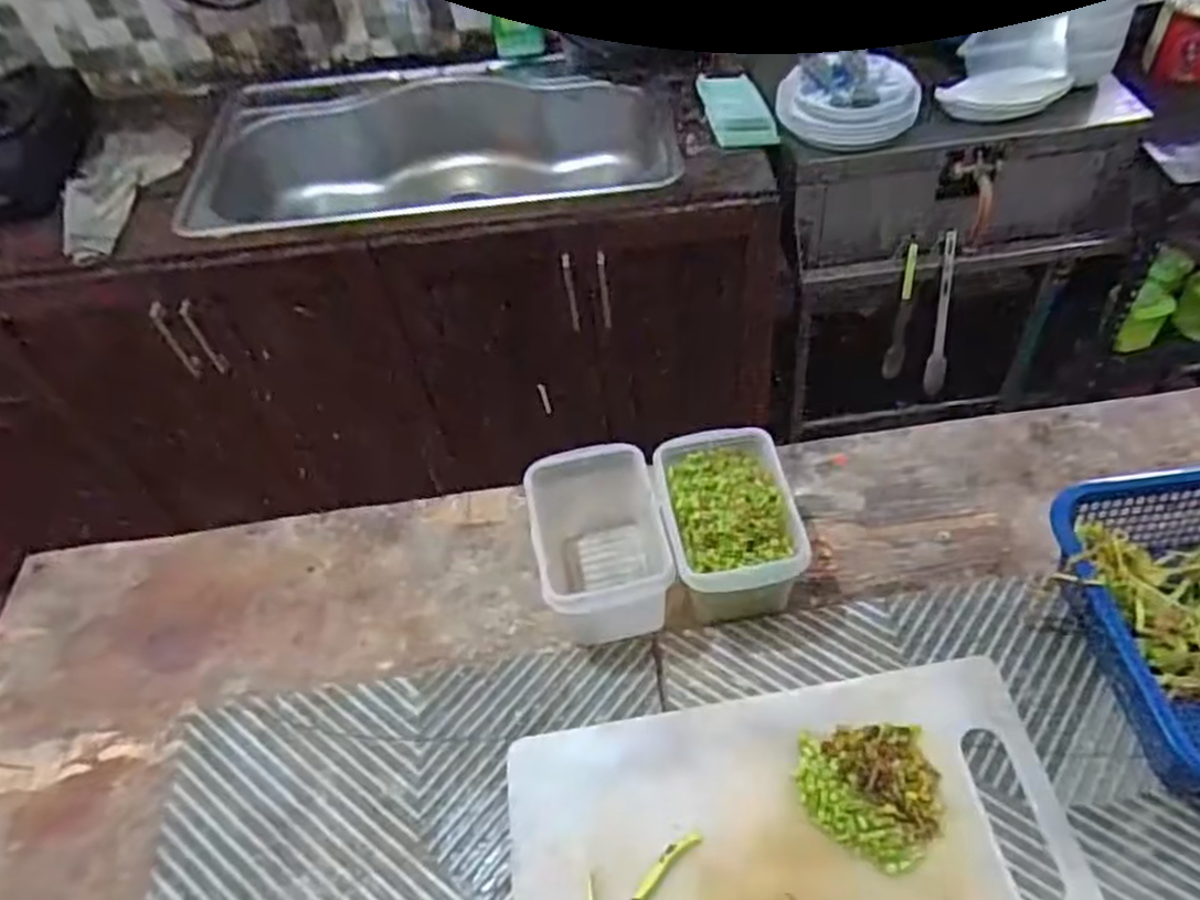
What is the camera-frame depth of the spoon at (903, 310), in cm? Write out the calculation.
Edges: (918, 244), (888, 380)
Physical size across the line of sight ≈ 25.0 cm
Apparent size = √((918 - 888)² + (380 - 244)²) = 139 px
Focal length ≈ 810 px
Depth = focal length · physical size / apparent size = 810 · 25.0 / 139 = 145.7 cm
